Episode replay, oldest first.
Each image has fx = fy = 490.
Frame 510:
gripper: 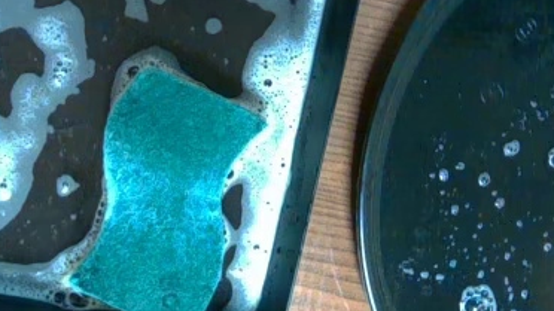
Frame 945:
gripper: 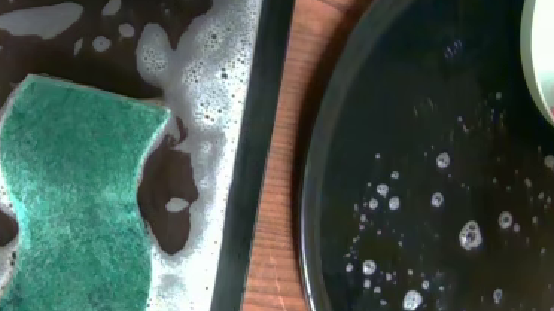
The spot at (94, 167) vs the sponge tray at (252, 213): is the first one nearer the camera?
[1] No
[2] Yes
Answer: [2]
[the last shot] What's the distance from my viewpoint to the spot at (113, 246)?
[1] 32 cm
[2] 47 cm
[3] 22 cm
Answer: [3]
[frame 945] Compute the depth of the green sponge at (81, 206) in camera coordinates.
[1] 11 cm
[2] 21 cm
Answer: [2]
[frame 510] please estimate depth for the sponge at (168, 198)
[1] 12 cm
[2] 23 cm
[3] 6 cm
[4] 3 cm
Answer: [2]
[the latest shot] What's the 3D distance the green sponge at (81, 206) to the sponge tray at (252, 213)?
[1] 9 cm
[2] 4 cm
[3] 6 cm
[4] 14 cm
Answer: [1]
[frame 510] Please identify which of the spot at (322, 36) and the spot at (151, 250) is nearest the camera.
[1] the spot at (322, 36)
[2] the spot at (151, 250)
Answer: [2]
